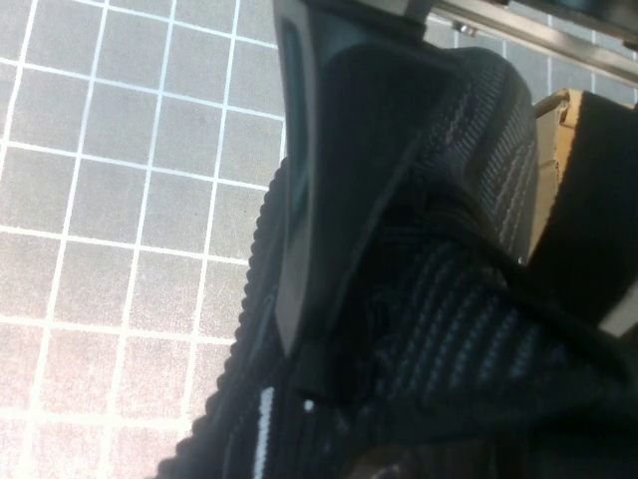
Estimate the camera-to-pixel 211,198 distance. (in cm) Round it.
~36 centimetres

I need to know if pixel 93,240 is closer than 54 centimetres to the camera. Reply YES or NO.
YES

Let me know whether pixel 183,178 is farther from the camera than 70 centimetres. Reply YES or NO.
NO

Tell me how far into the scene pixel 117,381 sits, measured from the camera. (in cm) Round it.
~33 centimetres

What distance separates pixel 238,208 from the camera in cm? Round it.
~37 centimetres

